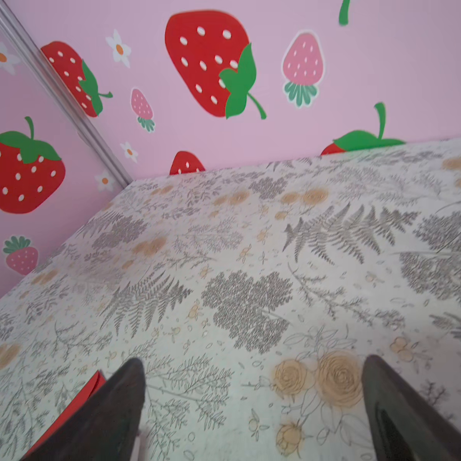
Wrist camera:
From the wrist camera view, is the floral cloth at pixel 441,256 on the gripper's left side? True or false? False.
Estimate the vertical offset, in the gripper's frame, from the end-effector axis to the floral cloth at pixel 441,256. Down 4.6 centimeters.
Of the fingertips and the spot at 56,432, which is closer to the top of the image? The fingertips.
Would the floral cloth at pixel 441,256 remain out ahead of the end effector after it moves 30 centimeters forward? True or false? False.
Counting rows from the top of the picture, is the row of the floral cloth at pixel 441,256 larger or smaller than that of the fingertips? Smaller.
